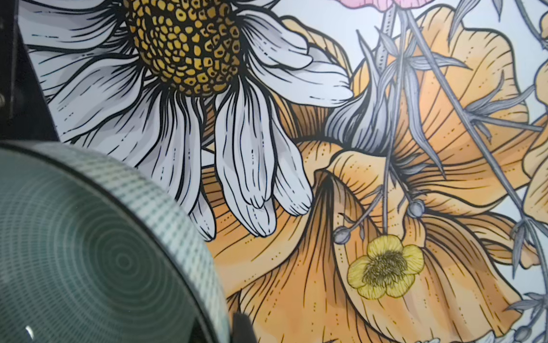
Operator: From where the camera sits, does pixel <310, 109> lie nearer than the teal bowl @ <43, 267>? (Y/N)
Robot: N
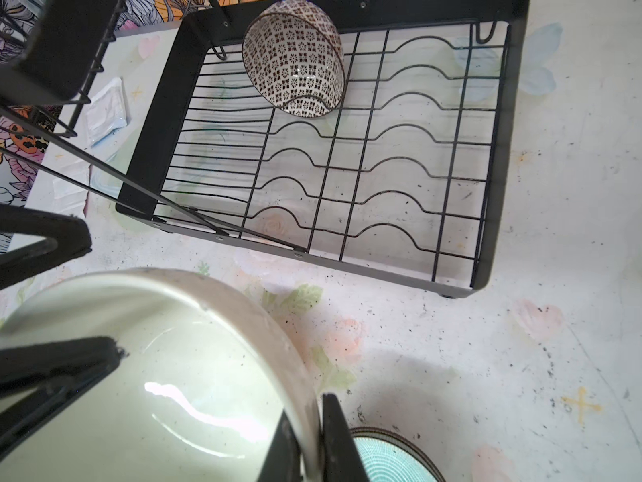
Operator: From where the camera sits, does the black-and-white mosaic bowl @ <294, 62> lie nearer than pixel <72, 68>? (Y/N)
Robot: N
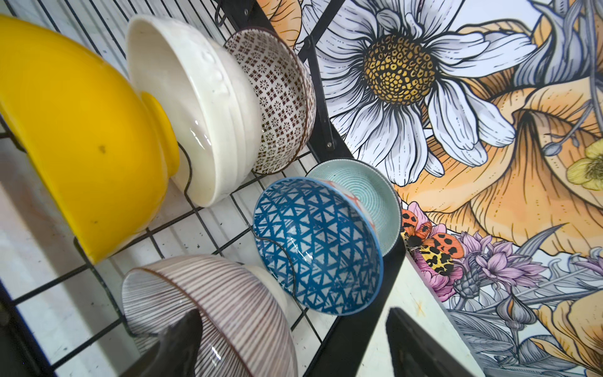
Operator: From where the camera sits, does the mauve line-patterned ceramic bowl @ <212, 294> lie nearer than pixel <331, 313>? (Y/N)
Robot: Y
